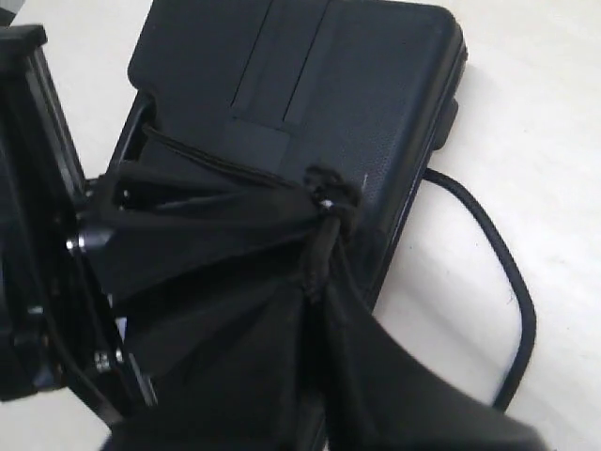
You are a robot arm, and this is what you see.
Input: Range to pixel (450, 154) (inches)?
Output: 11.0
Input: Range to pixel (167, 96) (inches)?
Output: 12.2
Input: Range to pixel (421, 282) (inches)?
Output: 10.6
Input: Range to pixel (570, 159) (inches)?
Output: 9.9
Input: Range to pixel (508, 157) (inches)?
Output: 10.5
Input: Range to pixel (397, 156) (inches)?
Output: 9.1
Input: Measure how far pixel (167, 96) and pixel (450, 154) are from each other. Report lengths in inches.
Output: 7.3
